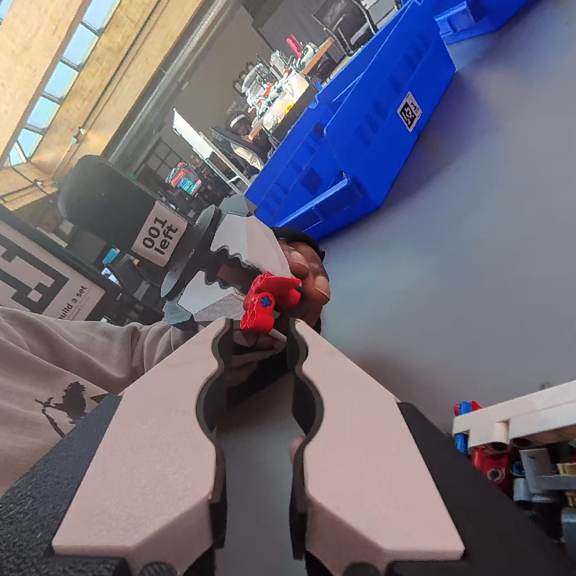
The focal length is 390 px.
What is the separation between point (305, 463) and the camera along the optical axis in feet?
0.241

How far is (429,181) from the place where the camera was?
421 mm

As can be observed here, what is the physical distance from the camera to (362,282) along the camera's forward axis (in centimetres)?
37.7

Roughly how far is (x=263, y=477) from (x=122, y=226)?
205 mm

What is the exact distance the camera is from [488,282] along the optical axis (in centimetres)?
25.4

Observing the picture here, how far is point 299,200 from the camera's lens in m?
0.652

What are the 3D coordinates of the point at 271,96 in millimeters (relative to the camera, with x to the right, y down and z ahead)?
(-169, -1529, 3642)

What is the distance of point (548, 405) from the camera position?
0.127 meters

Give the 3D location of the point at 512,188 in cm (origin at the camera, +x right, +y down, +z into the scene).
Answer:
(15.7, -6.5, 30.9)

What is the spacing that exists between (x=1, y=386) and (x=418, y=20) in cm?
59.8

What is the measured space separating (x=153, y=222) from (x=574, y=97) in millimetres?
320

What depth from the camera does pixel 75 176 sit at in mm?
247

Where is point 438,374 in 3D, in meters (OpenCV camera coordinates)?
(0.085, 0.052, 0.227)

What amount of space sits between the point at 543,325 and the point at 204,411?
0.185m

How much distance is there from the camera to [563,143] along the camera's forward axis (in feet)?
0.996

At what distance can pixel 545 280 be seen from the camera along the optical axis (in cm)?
22.3
